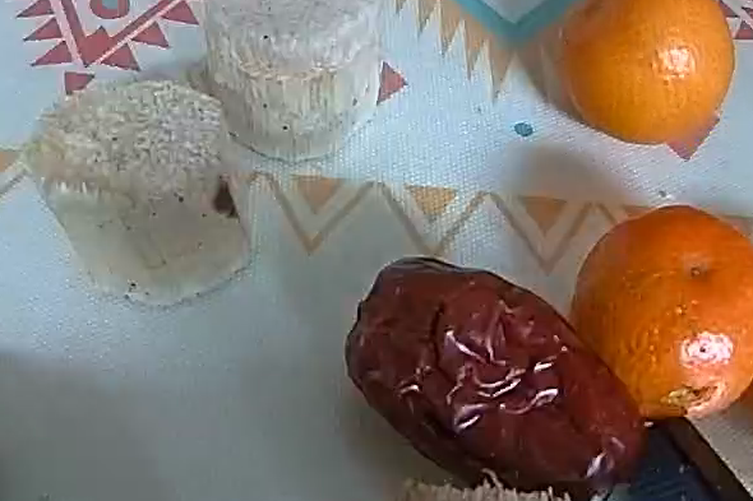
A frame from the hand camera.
Tell me the width of the wrinkled red date at pixel (461, 357) in the real world.
(a) 14 millimetres
(b) 26 millimetres
Answer: (b)
Work out how far the wrinkled red date at pixel (461, 357) is from the orange at pixel (673, 300).
(a) 32 millimetres
(b) 54 millimetres
Answer: (a)
